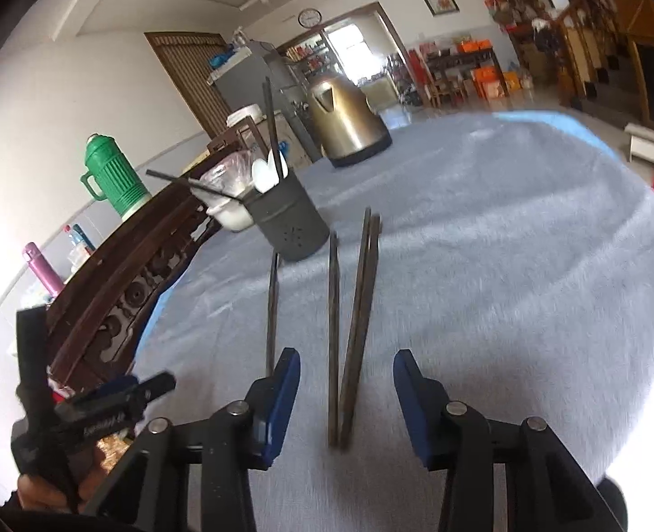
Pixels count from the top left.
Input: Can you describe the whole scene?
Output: A table covered with a grey cloth holds several loose dark chopsticks, a dark utensil holder and a metallic kettle, with black gripper jaws reaching in from the bottom edge. A carved dark wooden chair stands at the left, near a green flask. Behind the table is a cluttered home interior with a bright window, a wall clock and a staircase.
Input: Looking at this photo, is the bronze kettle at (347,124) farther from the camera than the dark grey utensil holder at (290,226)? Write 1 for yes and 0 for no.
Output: 1
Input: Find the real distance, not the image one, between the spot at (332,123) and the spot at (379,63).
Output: Roughly 4544 mm in a straight line.
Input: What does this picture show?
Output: It shows black gripper jaws in front of dark chopsticks lying on a grey-covered table, with a utensil holder and a kettle further back in a home.
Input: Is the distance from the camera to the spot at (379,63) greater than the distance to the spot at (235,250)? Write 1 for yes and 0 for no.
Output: 1
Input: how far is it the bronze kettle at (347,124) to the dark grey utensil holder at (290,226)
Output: Approximately 335 mm.
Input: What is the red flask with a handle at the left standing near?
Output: The flask is green, not red; it's near the carved wooden chair.
